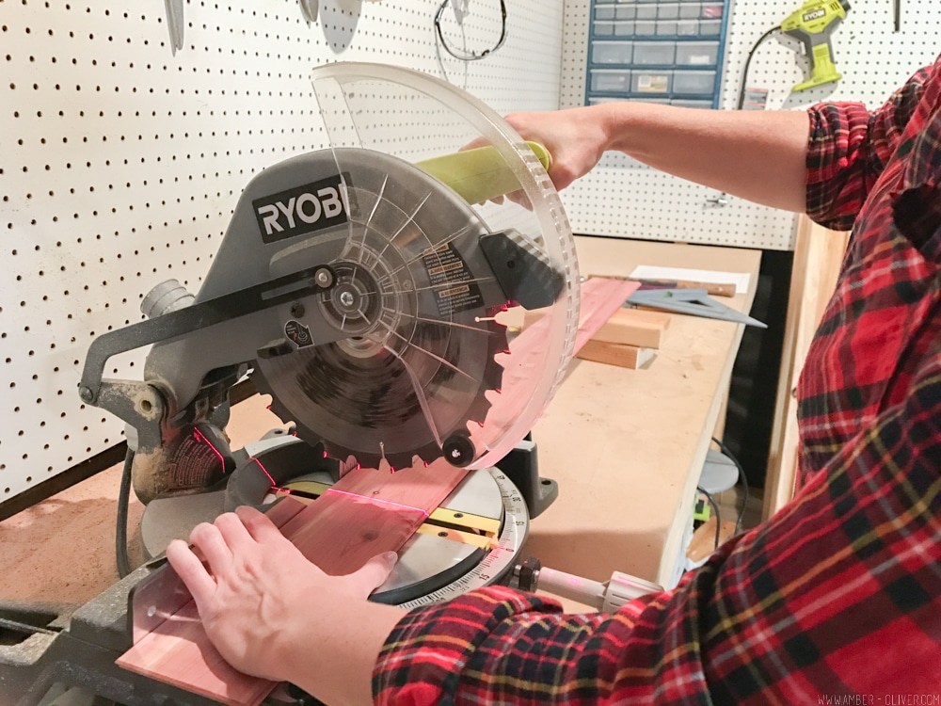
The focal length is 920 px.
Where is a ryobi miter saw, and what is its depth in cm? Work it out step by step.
Pixel: (358, 316)
Edges: (143, 520), (538, 147)
Apparent size = √((538 − 143)² + (520 − 147)²) = 543 px
Real size ≈ 46.8 cm
Depth = focal length × real size / apparent size = 920 × 46.8 / 543 = 79.3 cm
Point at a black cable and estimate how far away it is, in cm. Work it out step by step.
Pixel: (123, 517)
Edges: (120, 576), (128, 447)
Apparent size = √((128 − 120)² + (576 − 447)²) = 129 px
Real size ≈ 12.4 cm
Depth = focal length × real size / apparent size = 920 × 12.4 / 129 = 88.4 cm
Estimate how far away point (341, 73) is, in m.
0.812
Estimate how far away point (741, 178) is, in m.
1.148
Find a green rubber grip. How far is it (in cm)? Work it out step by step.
Pixel: (479, 172)
Edges: (416, 166), (548, 168)
Apparent size = √((548 − 416)² + (168 − 166)²) = 132 px
Real size ≈ 10.9 cm
Depth = focal length × real size / apparent size = 920 × 10.9 / 132 = 76.0 cm
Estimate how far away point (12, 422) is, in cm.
97.7
